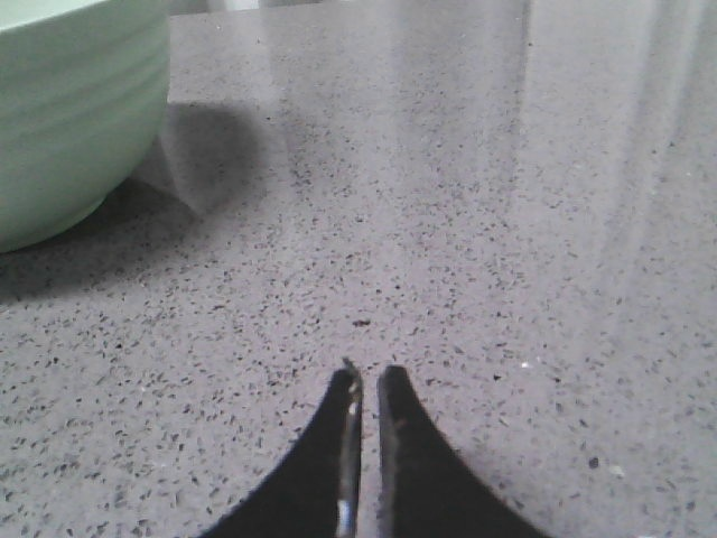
[request] Work out which of the spot at pixel x=252, y=104 and the spot at pixel x=67, y=382 is closer to the camera. Use a full sentence.
[reply] Between the spot at pixel x=252, y=104 and the spot at pixel x=67, y=382, the one that comes first in depth is the spot at pixel x=67, y=382.
[request] How far into the scene is the spot at pixel x=469, y=464, counting from the camera? In cm, please. Use a full sentence.
[reply] From the lens, the spot at pixel x=469, y=464 is about 14.6 centimeters away.
[request] Need the closer of the spot at pixel x=644, y=79 and the spot at pixel x=397, y=414 to the camera. Use a full sentence.
[reply] In the depth comparison of the spot at pixel x=644, y=79 and the spot at pixel x=397, y=414, the closer one is the spot at pixel x=397, y=414.
[request] In the actual world, the spot at pixel x=469, y=464 is how far from the spot at pixel x=236, y=470? In cm, please. Use a full sentence.
[reply] Measured in 3D, the distance from the spot at pixel x=469, y=464 to the spot at pixel x=236, y=470 is 6.3 centimeters.
[request] Looking at this photo, what's the depth of the spot at pixel x=236, y=470? In cm, please. Use a full sentence.
[reply] The spot at pixel x=236, y=470 appears at a camera distance of 15.0 centimeters.
